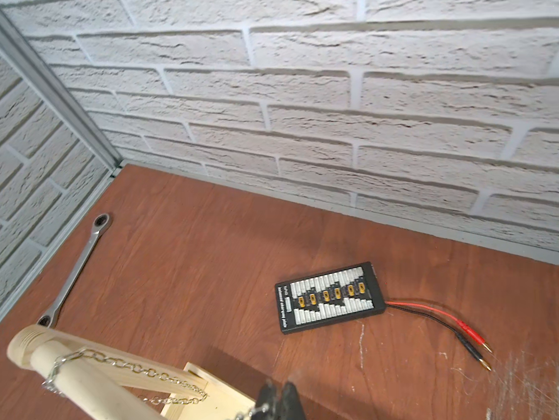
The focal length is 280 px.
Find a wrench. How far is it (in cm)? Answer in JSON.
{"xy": [101, 223], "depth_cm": 56.8}
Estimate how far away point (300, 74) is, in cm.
33.4
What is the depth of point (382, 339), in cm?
36.2
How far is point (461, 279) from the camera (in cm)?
37.8
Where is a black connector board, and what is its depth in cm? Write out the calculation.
Position in the image: (336, 295)
Endpoints: (278, 310), (378, 286)
Size in the image = sqrt((378 - 278)^2 + (310 - 286)^2) = 103 px
Actual size: about 14.1 cm
Depth = focal length * actual size / size in the image = 280 * 14.1 / 103 = 38.3 cm
